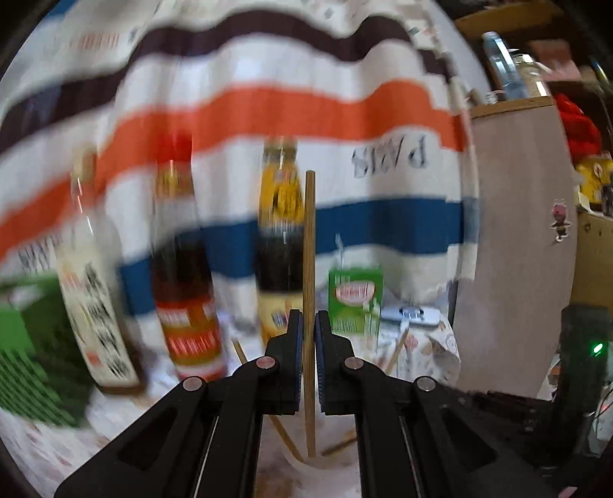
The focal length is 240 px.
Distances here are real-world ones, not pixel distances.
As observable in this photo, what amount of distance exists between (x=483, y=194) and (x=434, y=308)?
0.697 feet

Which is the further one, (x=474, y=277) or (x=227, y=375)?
(x=474, y=277)

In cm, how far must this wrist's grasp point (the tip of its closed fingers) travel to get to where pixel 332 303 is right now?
15.3

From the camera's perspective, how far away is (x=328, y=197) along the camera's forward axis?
0.277 metres

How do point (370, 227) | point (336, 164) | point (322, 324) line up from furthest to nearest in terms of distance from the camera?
point (370, 227)
point (336, 164)
point (322, 324)

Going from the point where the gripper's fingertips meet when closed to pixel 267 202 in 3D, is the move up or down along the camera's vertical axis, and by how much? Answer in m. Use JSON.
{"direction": "up", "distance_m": 0.083}

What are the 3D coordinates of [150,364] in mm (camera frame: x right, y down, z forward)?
(-186, 132, 218)

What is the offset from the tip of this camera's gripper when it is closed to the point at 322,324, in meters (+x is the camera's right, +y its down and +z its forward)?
(0.009, -0.002, -0.022)

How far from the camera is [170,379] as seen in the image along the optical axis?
20.7cm

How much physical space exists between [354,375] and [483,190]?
33.5 centimetres

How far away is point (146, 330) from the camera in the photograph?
0.204 meters

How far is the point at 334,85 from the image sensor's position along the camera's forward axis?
247mm

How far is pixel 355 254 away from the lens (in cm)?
31.0

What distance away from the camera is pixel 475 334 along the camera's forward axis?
0.947 feet

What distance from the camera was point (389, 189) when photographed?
0.258 meters

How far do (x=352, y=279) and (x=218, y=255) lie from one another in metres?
0.151

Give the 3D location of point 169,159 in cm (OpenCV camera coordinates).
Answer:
(-12.2, -8.6, 17.4)

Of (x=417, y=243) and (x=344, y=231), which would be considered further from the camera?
(x=344, y=231)

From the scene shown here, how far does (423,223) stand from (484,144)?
0.186 m

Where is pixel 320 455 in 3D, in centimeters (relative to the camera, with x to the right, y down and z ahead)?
(1.6, 21.1, 18.2)

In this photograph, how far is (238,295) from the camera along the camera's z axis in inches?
9.49

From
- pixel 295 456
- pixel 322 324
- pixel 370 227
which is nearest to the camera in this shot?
pixel 322 324

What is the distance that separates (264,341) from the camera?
237 mm

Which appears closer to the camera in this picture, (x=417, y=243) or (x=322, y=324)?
(x=322, y=324)

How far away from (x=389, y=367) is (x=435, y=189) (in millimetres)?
223

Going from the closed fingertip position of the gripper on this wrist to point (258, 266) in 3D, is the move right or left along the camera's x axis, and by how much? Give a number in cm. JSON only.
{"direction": "left", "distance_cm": 4.4}

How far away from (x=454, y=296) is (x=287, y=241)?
0.997ft
